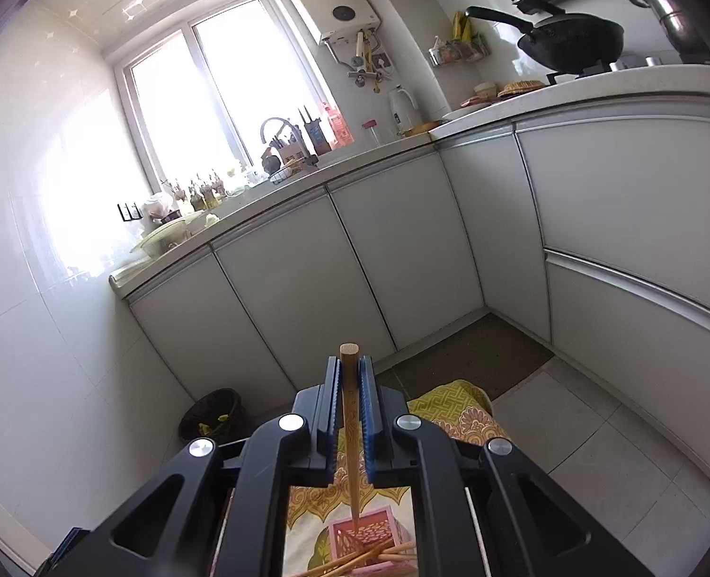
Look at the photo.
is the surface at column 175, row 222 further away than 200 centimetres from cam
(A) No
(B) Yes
A
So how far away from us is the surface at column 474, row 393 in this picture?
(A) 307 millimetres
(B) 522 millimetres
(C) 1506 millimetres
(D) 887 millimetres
B
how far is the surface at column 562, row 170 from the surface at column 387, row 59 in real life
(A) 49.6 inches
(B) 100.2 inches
A
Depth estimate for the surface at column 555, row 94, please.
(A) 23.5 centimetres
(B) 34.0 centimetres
B
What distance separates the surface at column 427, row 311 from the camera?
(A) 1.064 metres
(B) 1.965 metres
A
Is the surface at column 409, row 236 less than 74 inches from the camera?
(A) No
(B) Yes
B
